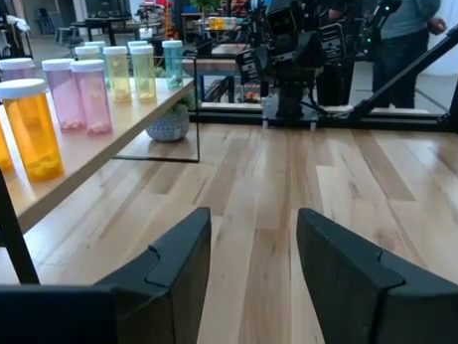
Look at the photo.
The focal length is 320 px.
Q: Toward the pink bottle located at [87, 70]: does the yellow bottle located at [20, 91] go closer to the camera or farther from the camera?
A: farther
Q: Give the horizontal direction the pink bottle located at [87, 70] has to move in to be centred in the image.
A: right
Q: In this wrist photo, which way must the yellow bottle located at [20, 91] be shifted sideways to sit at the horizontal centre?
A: right
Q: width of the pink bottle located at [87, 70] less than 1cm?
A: nope
